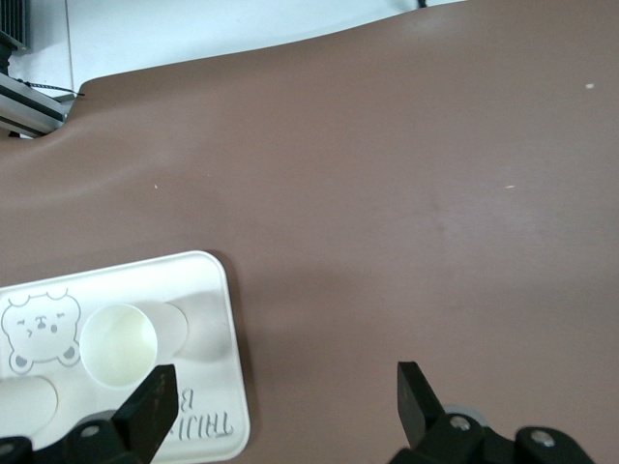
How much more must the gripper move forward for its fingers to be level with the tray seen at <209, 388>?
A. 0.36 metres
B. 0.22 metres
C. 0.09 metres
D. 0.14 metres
B

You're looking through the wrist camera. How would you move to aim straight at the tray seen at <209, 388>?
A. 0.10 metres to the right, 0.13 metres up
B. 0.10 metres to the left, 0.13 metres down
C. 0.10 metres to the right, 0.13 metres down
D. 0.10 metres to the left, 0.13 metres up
B

